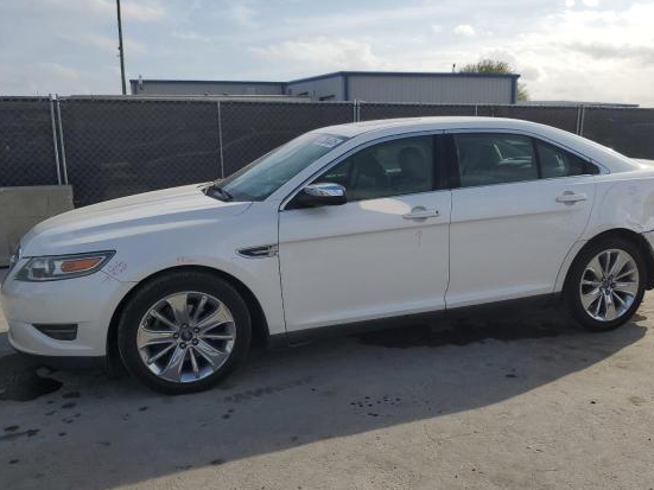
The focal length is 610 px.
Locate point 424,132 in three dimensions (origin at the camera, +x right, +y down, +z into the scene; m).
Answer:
(0.70, -0.81, 4.37)

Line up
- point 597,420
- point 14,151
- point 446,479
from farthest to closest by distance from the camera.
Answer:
point 14,151
point 597,420
point 446,479

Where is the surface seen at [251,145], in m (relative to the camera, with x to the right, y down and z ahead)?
(-1.19, -1.56, 9.61)

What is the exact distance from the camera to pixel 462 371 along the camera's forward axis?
4.15 meters

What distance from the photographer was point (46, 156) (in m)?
8.76

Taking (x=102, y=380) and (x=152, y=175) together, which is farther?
(x=152, y=175)

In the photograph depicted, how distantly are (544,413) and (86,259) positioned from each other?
9.41 ft

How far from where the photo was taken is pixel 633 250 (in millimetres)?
4733

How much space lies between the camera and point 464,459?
3.07 metres

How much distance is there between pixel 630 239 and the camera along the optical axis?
4.75m

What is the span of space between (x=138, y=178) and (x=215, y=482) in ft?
22.8

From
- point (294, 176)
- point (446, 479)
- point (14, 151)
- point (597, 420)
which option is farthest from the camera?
point (14, 151)

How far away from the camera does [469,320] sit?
519cm

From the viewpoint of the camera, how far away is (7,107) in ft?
27.8

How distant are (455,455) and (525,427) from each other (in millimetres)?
519

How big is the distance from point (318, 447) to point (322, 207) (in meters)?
1.51

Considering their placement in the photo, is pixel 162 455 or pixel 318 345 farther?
pixel 318 345

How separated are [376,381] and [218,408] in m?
1.05

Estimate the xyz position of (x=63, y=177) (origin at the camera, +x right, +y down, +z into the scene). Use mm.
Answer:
(-3757, -964, 8842)

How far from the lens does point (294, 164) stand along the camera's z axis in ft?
14.3

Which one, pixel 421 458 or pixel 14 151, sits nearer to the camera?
pixel 421 458

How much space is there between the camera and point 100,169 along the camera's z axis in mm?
9001

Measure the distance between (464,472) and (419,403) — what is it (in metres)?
0.76
